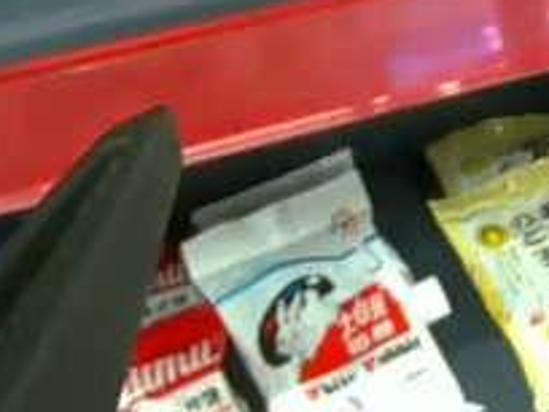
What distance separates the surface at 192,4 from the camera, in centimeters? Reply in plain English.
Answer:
From the lens, the surface at 192,4 is about 26.0 centimeters away.
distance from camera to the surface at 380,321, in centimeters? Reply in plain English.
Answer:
The z-distance from the camera to the surface at 380,321 is 61.0 centimeters.
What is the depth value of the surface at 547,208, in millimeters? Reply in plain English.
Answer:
The distance from the camera to the surface at 547,208 is 666 millimeters.
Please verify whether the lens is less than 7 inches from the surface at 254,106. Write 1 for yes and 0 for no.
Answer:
0
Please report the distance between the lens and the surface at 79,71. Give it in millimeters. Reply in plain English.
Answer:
From where the picture was taken, the surface at 79,71 is about 258 millimeters away.
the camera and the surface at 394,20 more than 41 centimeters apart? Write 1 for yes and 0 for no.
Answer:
0
